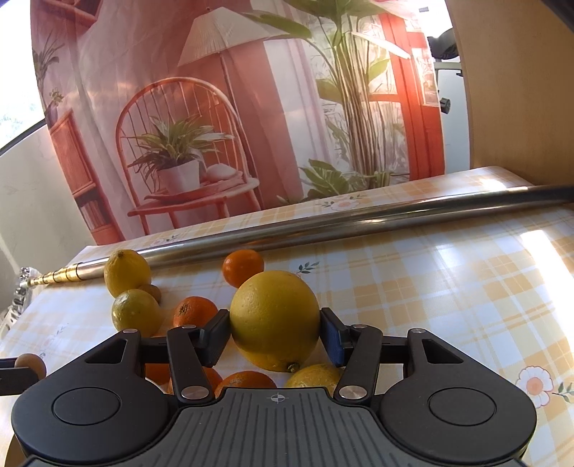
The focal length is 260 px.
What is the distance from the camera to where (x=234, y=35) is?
481 mm

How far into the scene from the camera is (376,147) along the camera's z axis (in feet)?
1.913

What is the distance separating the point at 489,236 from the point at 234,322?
0.252 meters

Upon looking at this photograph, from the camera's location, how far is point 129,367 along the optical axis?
0.064m

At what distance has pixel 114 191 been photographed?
0.773 metres

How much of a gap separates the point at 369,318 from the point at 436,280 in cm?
6.7

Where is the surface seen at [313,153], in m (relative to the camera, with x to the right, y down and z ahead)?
(0.097, -0.241, 0.632)

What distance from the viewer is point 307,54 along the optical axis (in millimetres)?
491

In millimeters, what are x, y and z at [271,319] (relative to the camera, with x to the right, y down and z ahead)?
(-2, 30, 117)

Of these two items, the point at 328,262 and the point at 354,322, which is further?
the point at 328,262

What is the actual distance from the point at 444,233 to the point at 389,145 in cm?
42.4

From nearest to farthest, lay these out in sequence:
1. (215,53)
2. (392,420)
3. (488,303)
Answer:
(392,420)
(488,303)
(215,53)

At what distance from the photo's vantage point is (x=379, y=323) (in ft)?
0.570

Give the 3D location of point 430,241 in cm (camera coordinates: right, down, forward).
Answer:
(15.0, -0.9, 22.8)

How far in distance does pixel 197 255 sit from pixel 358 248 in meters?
0.180

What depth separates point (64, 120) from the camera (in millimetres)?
634

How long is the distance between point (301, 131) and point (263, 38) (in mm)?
255

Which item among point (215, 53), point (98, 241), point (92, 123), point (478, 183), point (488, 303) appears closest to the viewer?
point (488, 303)

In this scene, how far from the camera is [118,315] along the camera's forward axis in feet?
0.664

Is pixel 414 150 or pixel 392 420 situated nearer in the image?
pixel 392 420

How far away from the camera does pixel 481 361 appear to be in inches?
4.63

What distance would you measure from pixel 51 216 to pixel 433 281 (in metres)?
1.424

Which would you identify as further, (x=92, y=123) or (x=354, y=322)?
(x=92, y=123)
